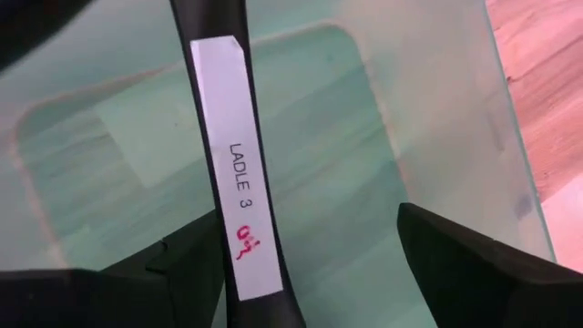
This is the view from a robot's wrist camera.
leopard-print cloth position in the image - leopard-print cloth not found
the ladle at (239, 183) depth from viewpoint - 3 inches
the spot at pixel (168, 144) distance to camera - 6 inches
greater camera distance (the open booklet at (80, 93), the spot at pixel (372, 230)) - can't see any open booklet
